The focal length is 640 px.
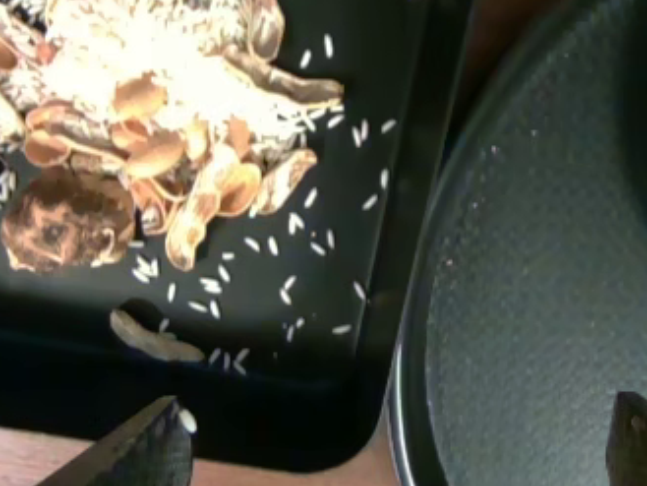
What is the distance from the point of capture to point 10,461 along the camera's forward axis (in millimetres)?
266

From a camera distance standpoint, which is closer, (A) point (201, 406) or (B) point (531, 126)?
(B) point (531, 126)

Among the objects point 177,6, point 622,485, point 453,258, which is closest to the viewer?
point 622,485

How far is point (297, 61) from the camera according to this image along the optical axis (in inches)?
8.38

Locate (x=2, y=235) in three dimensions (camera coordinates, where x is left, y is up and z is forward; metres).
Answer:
(0.099, 0.003, 0.214)

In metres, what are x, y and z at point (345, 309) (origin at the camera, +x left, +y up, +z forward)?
(-0.009, -0.024, 0.237)

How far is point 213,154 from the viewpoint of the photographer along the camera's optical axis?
0.21m

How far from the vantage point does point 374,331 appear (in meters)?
0.23

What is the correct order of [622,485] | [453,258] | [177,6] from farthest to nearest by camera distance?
1. [453,258]
2. [177,6]
3. [622,485]

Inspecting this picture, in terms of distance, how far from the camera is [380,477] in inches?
10.21

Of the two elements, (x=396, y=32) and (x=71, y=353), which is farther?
(x=71, y=353)

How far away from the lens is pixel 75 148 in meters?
0.21

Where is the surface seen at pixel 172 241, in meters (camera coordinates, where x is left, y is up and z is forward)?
(0.051, 0.001, 0.229)

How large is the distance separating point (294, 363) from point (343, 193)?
0.07m

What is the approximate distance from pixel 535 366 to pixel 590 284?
0.04 meters

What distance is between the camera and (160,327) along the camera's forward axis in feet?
0.80

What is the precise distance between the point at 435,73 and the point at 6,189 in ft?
0.49

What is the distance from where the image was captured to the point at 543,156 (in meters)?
0.22

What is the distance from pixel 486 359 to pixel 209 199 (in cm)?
11.7

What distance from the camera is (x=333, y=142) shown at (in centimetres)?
22.0

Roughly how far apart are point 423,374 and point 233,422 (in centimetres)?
7.0

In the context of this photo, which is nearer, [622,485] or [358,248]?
[622,485]

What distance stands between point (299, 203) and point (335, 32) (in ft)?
0.20
